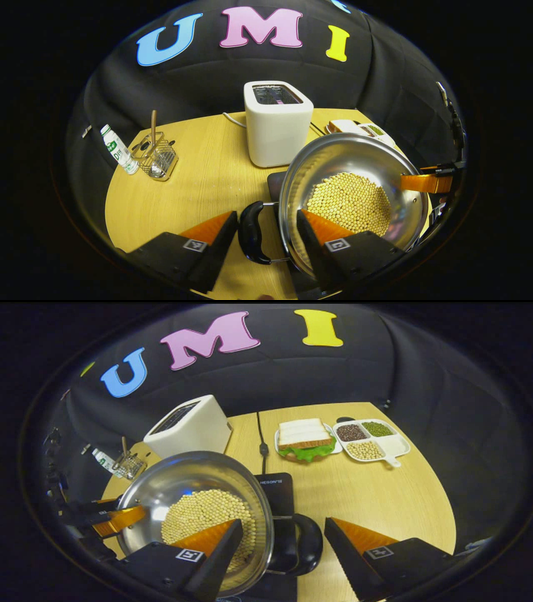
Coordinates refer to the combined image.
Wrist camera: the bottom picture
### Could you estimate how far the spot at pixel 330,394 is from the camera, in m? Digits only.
0.556

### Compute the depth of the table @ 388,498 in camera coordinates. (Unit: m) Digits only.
0.184

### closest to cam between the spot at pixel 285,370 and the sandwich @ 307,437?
sandwich @ 307,437

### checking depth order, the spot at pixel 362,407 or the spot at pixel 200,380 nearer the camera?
spot at pixel 362,407

